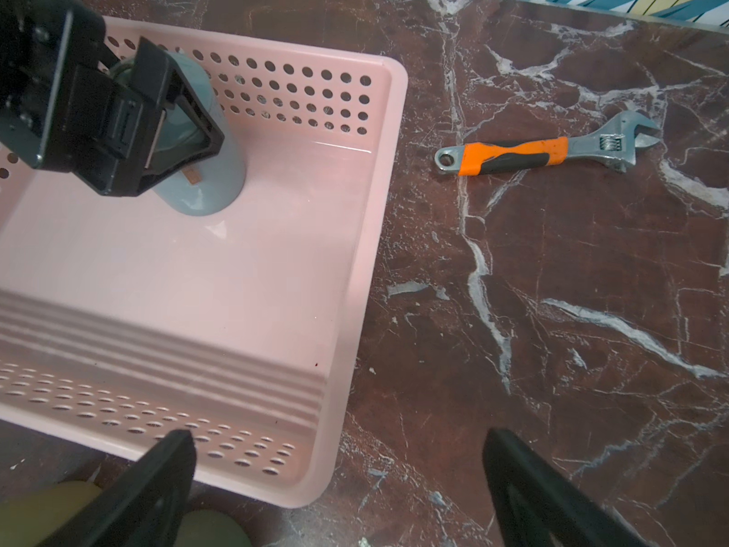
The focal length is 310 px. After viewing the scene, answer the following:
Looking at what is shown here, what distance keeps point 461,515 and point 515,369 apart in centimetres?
10.0

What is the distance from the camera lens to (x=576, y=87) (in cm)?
32.7

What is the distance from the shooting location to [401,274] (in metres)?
0.258

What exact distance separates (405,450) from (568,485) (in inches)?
6.41

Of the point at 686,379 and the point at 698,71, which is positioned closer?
the point at 686,379

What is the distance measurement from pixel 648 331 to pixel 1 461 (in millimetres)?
489

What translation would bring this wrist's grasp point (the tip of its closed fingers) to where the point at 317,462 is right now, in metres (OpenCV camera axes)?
(-0.014, 0.031, 0.045)

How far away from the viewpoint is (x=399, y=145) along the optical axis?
295 mm

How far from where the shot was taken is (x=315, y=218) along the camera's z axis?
0.265 m

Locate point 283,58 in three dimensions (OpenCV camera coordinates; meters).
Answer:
(-0.060, -0.148, 0.220)

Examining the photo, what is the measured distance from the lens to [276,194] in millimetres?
269

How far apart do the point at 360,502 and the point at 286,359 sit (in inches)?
4.02

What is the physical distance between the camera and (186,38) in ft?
0.713

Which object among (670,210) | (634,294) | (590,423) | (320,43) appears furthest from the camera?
(320,43)

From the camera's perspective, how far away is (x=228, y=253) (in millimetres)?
251

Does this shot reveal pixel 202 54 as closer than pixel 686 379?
Yes

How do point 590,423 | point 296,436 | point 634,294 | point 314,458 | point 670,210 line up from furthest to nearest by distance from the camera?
point 670,210
point 634,294
point 590,423
point 296,436
point 314,458

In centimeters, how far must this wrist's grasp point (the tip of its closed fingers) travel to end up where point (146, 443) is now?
11.1

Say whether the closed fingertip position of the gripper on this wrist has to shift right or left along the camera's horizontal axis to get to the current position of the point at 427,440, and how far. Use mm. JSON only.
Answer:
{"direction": "right", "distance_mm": 52}

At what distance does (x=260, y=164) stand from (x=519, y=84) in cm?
27.1

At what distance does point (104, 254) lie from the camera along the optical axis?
9.61 inches

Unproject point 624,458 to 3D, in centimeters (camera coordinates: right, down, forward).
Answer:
(17.7, 11.8, 23.0)

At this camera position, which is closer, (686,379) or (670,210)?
(686,379)

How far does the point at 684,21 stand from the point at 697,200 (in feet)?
0.802

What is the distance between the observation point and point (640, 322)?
25.9 centimetres

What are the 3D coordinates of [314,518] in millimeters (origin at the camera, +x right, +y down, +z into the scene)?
(-34, 152, 205)

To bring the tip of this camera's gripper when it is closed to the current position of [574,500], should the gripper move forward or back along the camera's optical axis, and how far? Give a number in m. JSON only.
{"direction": "back", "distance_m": 0.026}
